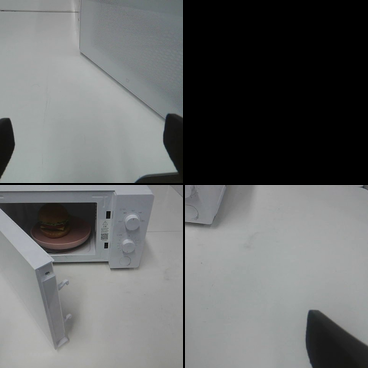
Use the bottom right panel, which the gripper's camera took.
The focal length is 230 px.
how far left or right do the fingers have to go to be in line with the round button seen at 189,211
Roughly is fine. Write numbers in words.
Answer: Left eleven centimetres.
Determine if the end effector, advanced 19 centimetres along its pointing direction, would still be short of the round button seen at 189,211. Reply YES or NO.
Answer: YES.
